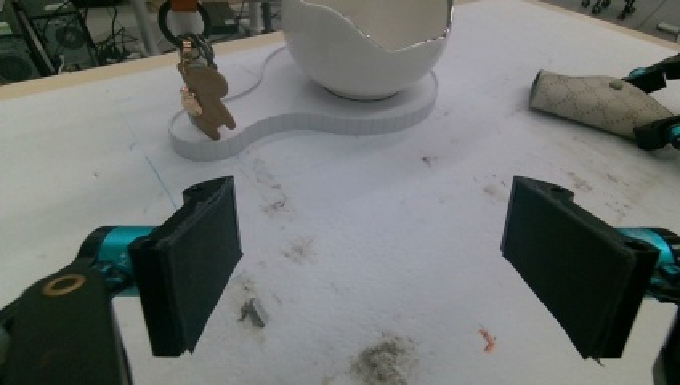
Along the viewing direction, how far away is the bowl at pixel column 364, row 44? A rough figure will do.
24cm.

distance from camera to the spot at column 69, row 39? A rough figure will do.
It's 124cm away.

Does the spot at column 352, row 279 lie beyond 40cm of the camera? Write 1 for yes and 0 for no.
0

Which one is farther, camera-wise: the spot at column 18, row 174 or the spot at column 546, row 364?
That's the spot at column 18, row 174.

How far does the camera sit from the spot at column 539, row 105? A rough figure will do.
32cm from the camera.

Quick one: depth of the spot at column 430, row 289? A rough figure will do.
19cm, roughly.

Need depth of the spot at column 390, row 249 from the camera. A rough figure will do.
Roughly 21cm from the viewpoint.

